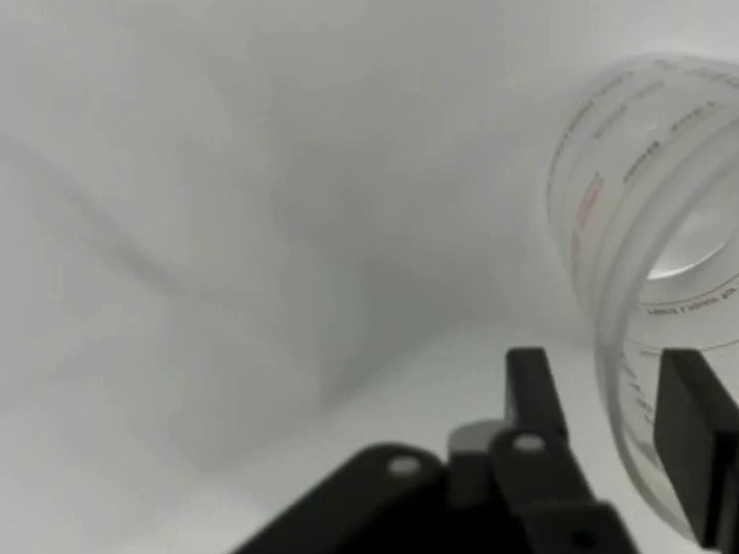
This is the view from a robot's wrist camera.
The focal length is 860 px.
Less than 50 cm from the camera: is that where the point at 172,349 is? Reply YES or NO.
YES
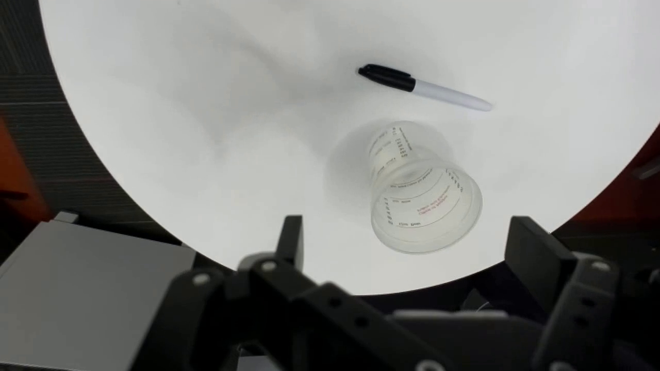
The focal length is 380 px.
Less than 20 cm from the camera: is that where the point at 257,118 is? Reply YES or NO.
NO
